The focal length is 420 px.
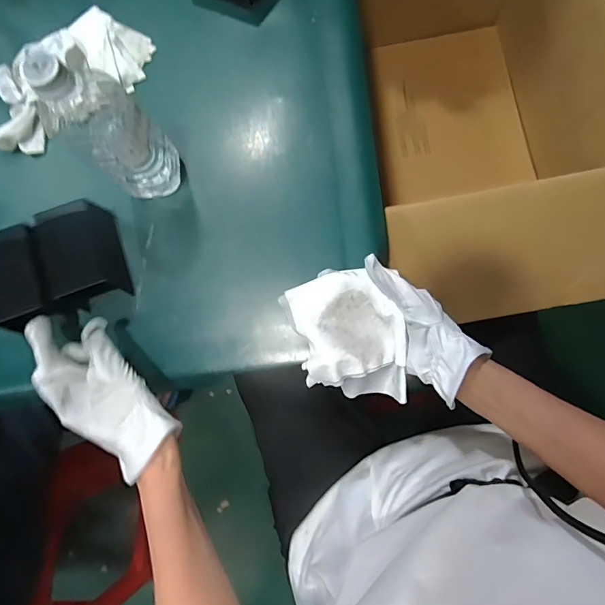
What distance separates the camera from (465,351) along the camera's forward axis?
371mm

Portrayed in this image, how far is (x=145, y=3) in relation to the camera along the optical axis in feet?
1.777

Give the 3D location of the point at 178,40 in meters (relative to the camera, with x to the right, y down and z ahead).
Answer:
(-0.163, -0.345, 0.533)

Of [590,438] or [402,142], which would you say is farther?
[402,142]

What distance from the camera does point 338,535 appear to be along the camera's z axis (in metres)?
0.493

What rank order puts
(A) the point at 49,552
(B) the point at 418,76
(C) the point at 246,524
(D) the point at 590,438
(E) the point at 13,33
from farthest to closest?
(C) the point at 246,524 → (B) the point at 418,76 → (A) the point at 49,552 → (E) the point at 13,33 → (D) the point at 590,438

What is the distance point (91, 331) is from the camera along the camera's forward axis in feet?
1.464

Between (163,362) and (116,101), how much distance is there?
269mm

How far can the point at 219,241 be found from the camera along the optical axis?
0.498m

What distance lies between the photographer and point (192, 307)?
49.6cm

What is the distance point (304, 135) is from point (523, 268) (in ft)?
1.199

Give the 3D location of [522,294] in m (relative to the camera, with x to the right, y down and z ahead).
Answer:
(0.328, -0.013, 0.593)

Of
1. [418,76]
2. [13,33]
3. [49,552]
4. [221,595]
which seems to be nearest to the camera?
[221,595]

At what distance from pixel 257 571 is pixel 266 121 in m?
1.128

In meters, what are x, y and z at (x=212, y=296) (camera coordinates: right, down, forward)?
(-0.101, -0.010, 0.496)

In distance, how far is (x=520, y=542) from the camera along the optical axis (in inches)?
10.90

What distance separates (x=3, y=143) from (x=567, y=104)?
82.9 centimetres

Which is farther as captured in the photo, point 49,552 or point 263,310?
point 49,552

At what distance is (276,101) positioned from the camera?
0.522 meters

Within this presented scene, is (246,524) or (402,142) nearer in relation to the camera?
(402,142)

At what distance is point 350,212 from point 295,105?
0.547 ft

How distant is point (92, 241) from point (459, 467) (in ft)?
1.504

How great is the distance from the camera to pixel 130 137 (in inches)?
15.29
